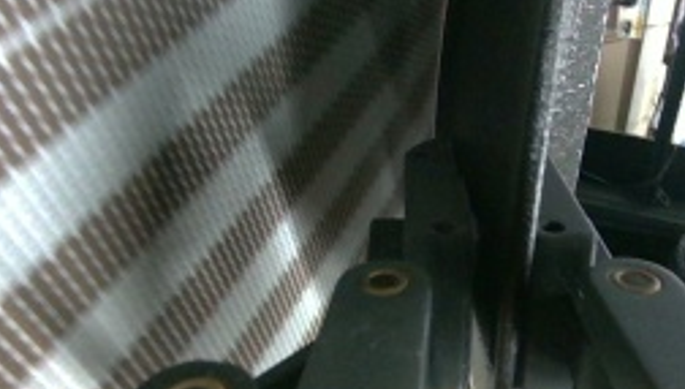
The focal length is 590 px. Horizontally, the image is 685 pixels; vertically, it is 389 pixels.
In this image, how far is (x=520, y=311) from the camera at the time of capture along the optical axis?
3.10 inches

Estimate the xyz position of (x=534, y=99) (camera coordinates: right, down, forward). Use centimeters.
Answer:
(2.4, -1.2, 7.1)

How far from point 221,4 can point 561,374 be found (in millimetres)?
75

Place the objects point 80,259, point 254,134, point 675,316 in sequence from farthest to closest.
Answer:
point 254,134 > point 80,259 > point 675,316

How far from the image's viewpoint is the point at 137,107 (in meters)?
0.09

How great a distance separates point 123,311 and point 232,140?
0.03 m

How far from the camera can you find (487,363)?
8.7 centimetres

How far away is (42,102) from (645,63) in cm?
178.8

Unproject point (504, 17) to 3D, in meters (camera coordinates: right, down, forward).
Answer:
(0.023, -0.025, 0.080)

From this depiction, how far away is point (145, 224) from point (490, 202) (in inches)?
2.05

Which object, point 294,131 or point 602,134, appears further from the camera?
point 602,134

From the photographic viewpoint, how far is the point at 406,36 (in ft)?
0.53

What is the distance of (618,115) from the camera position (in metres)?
1.73

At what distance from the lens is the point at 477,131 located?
0.09 meters

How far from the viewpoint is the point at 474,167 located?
9.3 centimetres

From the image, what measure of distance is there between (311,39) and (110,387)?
70 millimetres

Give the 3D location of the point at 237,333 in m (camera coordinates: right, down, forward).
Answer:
(-0.020, 0.028, 0.126)

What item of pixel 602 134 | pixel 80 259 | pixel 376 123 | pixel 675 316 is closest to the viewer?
pixel 675 316

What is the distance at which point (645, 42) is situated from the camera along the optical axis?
153.3 centimetres

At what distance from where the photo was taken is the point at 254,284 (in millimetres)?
126

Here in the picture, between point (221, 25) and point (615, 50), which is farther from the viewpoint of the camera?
point (615, 50)

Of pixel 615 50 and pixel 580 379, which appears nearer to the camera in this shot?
pixel 580 379

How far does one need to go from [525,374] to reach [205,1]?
72 mm
